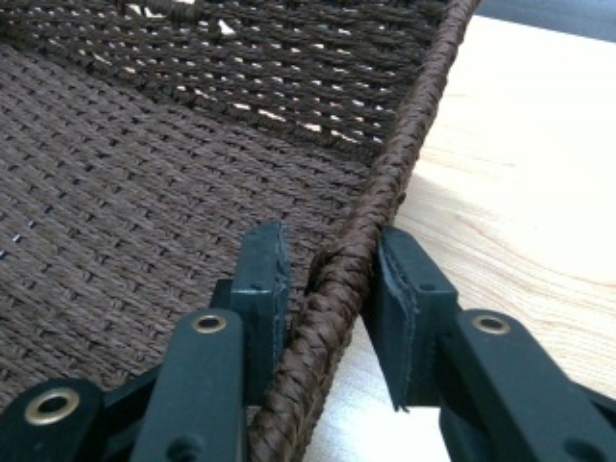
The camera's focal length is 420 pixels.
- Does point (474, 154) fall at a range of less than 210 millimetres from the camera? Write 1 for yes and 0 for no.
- 0
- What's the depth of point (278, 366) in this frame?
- about 7.7 centimetres
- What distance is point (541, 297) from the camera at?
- about 21.4 centimetres
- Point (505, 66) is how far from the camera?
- about 32.8 centimetres
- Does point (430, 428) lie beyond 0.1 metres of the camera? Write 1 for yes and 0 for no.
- 1
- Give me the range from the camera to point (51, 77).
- about 29.8 centimetres
